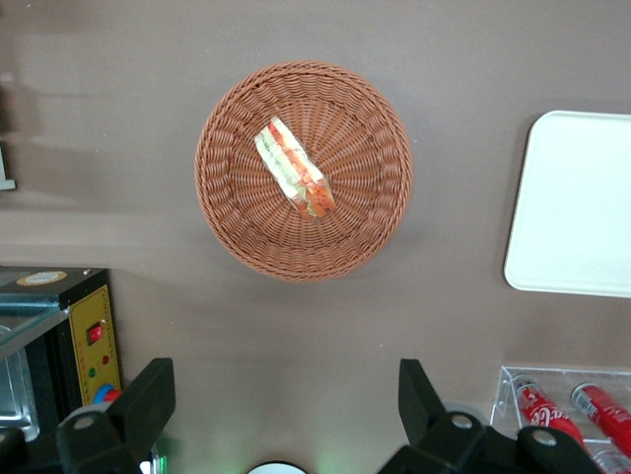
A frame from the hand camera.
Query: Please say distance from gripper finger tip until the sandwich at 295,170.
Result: 32.6 centimetres
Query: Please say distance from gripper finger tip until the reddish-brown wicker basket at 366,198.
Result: 42.5 centimetres
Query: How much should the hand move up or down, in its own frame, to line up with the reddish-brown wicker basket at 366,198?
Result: 4.8 centimetres up
